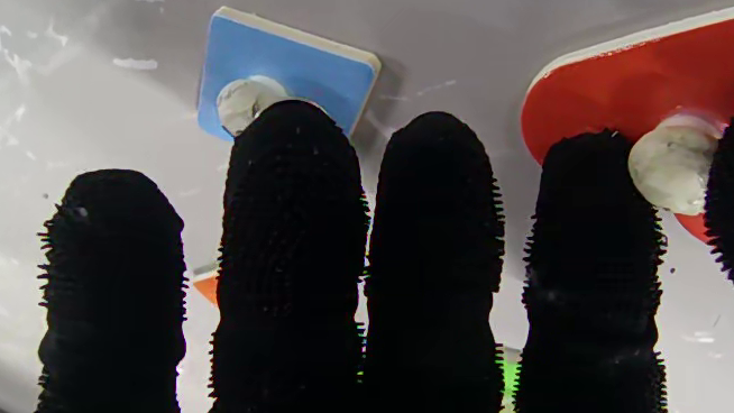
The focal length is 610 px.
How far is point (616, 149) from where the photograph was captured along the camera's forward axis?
96 millimetres

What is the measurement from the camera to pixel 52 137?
0.183 meters

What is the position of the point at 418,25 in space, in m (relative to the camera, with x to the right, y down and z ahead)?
(0.009, -0.030, 0.102)

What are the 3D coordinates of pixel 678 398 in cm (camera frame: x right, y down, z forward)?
(7.2, 4.4, 13.5)

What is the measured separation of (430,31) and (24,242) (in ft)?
0.706

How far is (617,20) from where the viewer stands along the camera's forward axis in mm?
86

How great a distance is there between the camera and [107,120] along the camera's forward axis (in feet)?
0.539

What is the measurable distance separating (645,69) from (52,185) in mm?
184

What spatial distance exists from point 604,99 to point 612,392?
46 mm

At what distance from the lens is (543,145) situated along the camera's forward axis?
0.339 ft

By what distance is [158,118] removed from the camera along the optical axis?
0.502 feet

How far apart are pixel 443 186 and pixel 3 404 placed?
0.624 m

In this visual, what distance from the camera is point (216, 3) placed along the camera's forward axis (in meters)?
0.119

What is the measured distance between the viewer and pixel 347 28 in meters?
0.109

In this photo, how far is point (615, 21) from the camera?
86 millimetres

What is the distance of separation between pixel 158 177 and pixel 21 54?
44 mm

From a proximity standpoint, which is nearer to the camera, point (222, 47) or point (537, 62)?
point (537, 62)

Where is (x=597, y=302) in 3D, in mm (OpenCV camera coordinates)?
(36, 15, 94)

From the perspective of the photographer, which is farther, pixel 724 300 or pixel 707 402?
pixel 707 402

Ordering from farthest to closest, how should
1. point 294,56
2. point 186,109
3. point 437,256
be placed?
point 186,109 > point 294,56 > point 437,256

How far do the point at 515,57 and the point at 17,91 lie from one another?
0.141 metres

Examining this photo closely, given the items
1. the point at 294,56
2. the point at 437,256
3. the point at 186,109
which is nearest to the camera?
the point at 437,256
